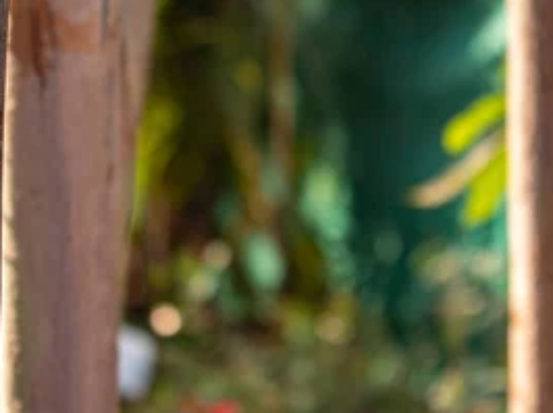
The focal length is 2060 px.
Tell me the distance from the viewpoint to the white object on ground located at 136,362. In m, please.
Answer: 3.24 m
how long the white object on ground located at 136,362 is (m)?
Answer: 0.12 m
